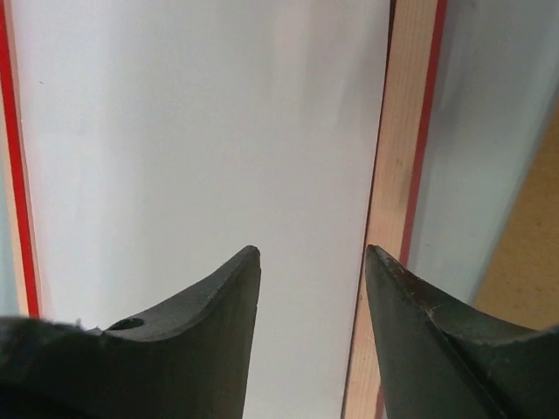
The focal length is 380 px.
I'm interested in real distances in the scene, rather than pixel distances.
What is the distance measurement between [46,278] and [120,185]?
151 mm

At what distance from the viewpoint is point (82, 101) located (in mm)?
286

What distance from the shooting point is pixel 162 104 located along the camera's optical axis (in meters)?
0.244

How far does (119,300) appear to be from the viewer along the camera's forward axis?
0.310m

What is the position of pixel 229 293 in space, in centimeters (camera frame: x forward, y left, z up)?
(9.8, 1.3, -2.2)

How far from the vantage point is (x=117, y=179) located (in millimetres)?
282

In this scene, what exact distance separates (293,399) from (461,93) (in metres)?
0.197

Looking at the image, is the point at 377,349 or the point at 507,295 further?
the point at 507,295

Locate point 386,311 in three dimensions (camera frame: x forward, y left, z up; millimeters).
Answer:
(107, -31, -30)

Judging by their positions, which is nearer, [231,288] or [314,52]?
[231,288]

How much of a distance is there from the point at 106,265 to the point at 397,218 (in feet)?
0.803

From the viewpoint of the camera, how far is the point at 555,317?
14.6 centimetres

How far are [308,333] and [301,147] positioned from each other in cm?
10.7

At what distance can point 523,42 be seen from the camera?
0.136 m

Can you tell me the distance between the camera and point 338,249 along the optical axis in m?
0.196

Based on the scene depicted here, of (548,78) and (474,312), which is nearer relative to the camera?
(474,312)

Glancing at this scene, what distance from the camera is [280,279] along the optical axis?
0.722 ft
